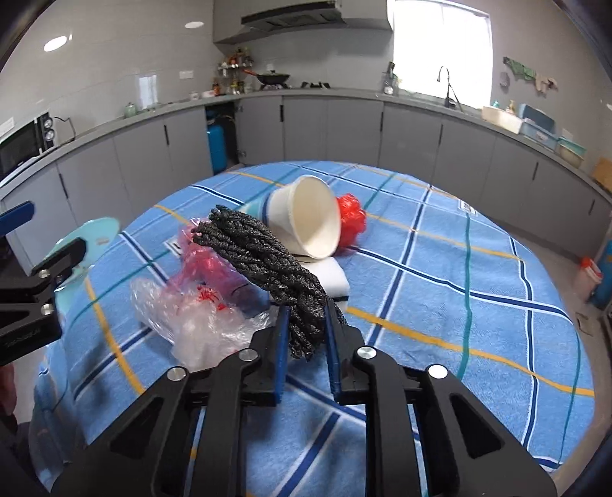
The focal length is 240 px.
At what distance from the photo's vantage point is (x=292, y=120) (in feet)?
5.61

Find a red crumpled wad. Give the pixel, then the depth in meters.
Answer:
(350,222), 0.227 meters

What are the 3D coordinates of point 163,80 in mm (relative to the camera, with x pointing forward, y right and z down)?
(1425, -1266, -1535)

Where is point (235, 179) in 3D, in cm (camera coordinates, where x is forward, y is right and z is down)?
(39.6, -12.1, -12.7)

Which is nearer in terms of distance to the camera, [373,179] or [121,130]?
[373,179]

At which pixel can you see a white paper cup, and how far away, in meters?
(306, 222), 0.194 meters

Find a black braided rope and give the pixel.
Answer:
[264,260]

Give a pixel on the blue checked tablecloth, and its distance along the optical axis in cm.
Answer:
(440, 268), 22.3 cm

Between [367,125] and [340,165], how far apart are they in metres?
1.33

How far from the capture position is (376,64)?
5.139 feet

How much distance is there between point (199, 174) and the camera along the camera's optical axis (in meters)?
1.69

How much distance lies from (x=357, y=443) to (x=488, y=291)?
7.64 inches

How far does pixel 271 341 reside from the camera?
0.281 feet

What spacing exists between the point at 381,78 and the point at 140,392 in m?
2.39

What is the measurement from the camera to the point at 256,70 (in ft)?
6.61

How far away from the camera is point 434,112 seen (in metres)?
1.22

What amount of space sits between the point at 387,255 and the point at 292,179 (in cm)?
22.6

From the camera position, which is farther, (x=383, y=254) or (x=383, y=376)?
(x=383, y=254)

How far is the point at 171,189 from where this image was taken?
1.48 m

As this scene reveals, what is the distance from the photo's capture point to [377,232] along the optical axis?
278mm
